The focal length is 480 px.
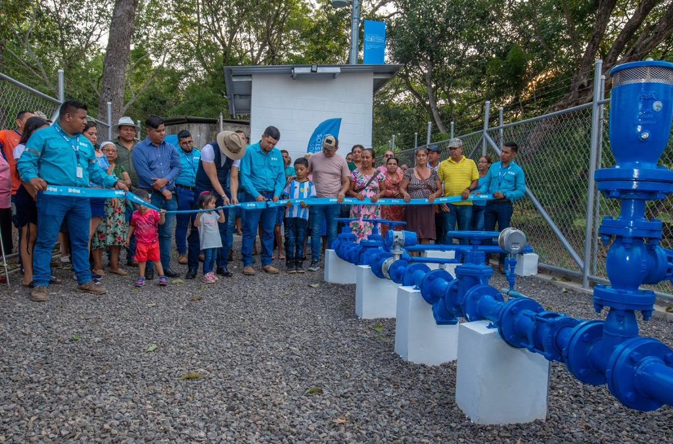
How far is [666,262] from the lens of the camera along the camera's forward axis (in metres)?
2.12

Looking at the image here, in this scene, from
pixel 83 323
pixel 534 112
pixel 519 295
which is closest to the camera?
pixel 519 295

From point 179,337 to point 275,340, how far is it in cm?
81

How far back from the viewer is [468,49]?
18.2m

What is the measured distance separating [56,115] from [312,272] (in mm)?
4251

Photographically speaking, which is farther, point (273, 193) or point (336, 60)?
point (336, 60)

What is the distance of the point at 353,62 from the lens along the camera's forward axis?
1414 centimetres

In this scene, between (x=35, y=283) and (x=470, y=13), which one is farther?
(x=470, y=13)

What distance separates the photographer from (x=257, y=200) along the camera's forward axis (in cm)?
663

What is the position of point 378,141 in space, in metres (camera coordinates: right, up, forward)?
(2.05, 3.97, 23.58)

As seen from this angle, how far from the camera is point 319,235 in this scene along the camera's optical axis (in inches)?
292

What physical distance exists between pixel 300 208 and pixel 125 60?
7371mm

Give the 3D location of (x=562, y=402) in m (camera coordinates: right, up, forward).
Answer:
(1.42, -1.13, 3.01)

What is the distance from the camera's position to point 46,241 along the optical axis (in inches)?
191

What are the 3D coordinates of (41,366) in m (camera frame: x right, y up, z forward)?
(-2.04, -1.00, 3.31)

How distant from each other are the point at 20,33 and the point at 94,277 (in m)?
20.7

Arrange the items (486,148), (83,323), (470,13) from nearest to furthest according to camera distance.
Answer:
(83,323) < (486,148) < (470,13)

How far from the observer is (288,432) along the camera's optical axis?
8.39 feet

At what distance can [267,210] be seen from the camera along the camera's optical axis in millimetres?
6785

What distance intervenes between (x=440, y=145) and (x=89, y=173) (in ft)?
22.6

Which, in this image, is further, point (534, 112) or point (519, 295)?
point (534, 112)

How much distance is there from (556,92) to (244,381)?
1431 cm

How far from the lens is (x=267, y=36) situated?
1006 inches
